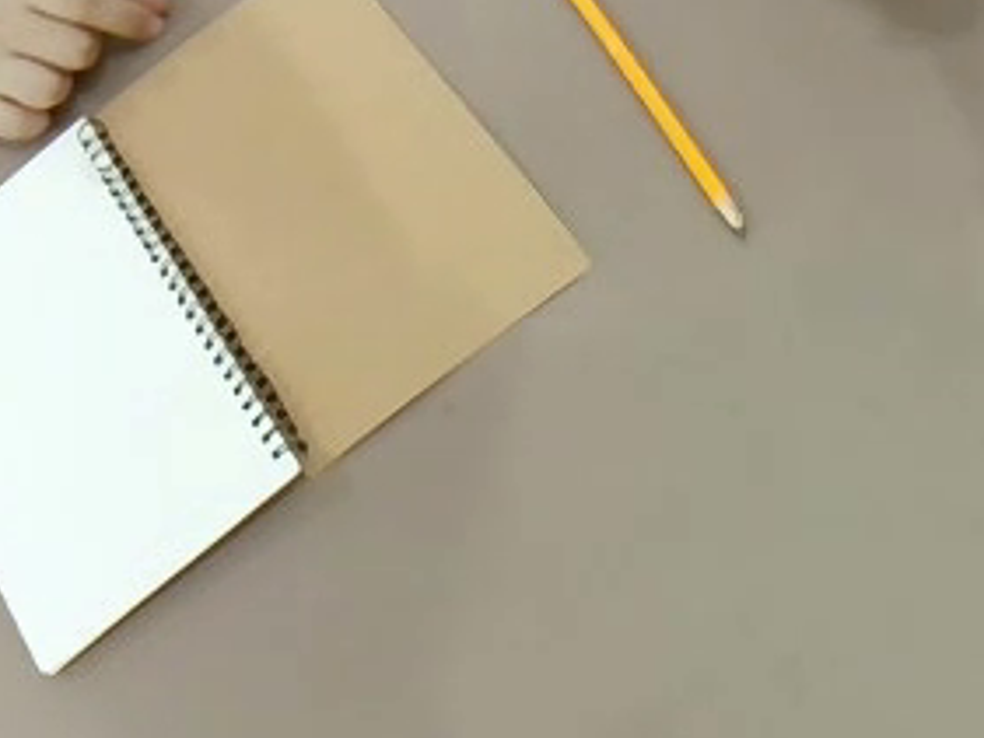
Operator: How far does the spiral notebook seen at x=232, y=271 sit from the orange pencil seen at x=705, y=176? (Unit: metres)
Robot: From the orange pencil seen at x=705, y=176 to the spiral notebook seen at x=232, y=271 it is 0.199 metres.
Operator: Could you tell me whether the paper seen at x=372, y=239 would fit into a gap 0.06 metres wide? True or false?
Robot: False
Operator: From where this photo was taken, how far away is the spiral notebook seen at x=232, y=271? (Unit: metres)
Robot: The distance from the camera to the spiral notebook seen at x=232, y=271 comes out to 0.517 metres.
